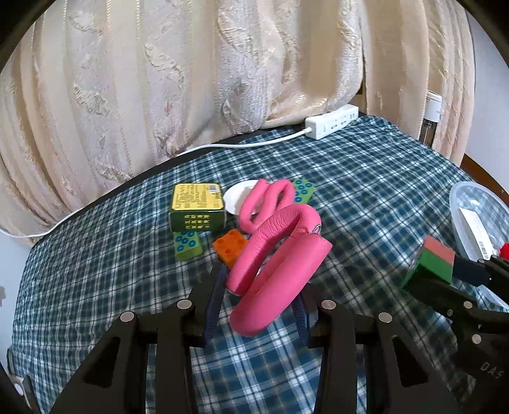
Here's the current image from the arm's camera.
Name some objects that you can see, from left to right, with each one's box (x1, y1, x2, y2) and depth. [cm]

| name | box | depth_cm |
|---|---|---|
| yellow and green box | [169, 183, 227, 232] | 21.4 |
| orange toy block | [213, 229, 248, 270] | 19.6 |
| white power strip | [305, 104, 359, 140] | 35.3 |

